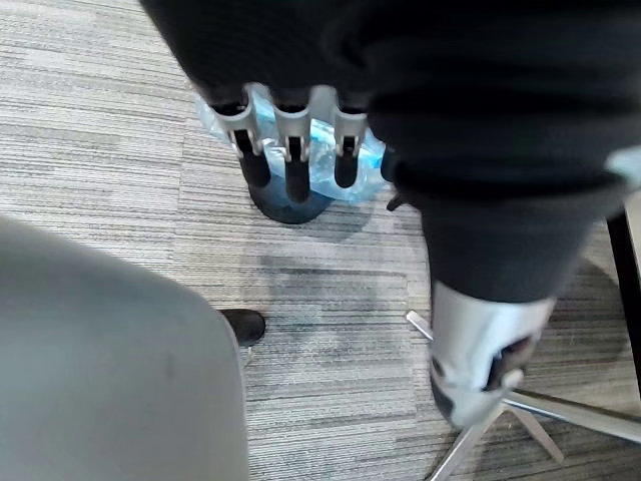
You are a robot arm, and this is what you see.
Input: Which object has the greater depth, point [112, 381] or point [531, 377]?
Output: point [531, 377]
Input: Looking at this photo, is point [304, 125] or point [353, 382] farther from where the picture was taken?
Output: point [353, 382]
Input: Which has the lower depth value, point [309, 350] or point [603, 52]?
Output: point [603, 52]
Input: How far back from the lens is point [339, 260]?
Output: 61.4 cm
